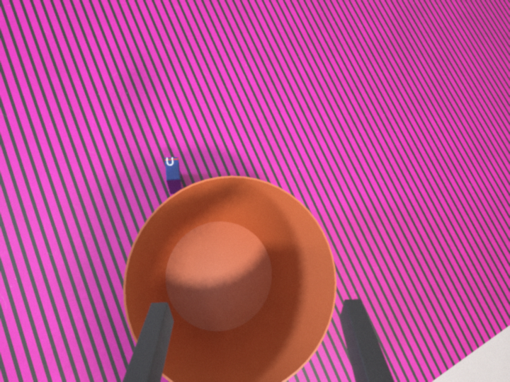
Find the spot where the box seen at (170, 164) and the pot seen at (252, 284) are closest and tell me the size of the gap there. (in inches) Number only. 1.3
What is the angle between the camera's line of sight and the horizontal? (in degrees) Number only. 72
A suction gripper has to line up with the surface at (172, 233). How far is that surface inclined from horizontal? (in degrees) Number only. 79
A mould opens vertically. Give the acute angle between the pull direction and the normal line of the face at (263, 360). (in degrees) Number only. 87
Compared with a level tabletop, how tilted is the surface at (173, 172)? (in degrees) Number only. 0
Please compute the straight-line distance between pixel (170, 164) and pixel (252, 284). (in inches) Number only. 6.8
